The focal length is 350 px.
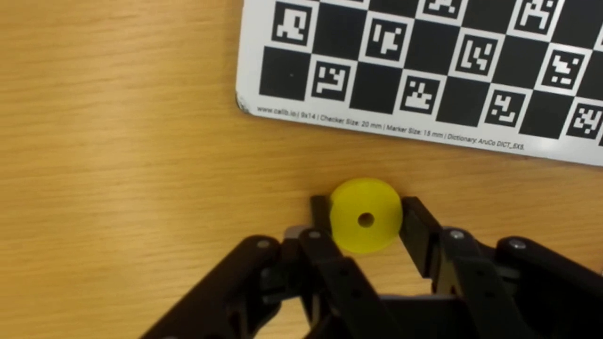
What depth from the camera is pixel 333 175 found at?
0.16 metres

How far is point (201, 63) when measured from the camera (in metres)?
0.15

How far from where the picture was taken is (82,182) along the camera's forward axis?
160 mm

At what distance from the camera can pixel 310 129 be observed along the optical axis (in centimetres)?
15.6

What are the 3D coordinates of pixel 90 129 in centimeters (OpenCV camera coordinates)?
(-9.5, -1.9, 15.4)

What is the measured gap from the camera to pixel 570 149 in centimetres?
15.9

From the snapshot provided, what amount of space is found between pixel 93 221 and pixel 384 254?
0.467ft

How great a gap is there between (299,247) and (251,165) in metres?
0.05

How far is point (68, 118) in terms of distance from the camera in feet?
0.50

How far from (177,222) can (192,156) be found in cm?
3.4

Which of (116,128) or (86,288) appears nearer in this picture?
(116,128)

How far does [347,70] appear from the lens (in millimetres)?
145

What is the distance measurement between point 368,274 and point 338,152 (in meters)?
0.07

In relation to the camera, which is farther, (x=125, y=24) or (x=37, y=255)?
(x=37, y=255)

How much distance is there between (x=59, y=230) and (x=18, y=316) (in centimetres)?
5.5

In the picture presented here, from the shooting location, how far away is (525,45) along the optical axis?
14.5 cm

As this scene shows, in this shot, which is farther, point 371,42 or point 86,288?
point 86,288

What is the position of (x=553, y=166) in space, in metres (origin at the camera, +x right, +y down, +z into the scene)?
(0.120, -0.002, 0.165)

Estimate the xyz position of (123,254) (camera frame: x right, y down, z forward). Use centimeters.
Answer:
(-8.8, 4.1, 17.0)

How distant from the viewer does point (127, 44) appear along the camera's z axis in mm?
145

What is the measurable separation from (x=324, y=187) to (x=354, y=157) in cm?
2.0
